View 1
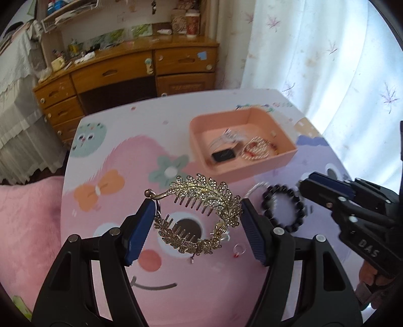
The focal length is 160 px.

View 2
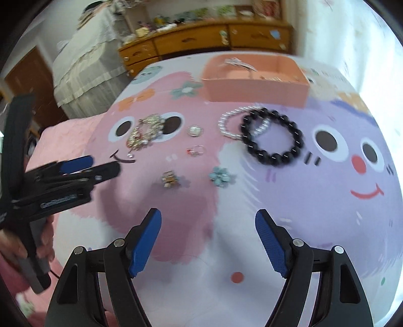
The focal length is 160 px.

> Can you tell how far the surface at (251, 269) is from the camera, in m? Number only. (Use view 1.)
0.169
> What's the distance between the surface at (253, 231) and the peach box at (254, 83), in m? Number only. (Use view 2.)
0.205
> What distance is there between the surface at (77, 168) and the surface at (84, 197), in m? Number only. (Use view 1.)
0.076
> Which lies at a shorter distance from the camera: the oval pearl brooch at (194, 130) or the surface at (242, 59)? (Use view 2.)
oval pearl brooch at (194, 130)
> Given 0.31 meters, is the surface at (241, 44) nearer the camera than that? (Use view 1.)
Nope
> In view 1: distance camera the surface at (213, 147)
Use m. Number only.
0.297
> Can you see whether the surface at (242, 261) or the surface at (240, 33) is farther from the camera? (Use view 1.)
surface at (240, 33)
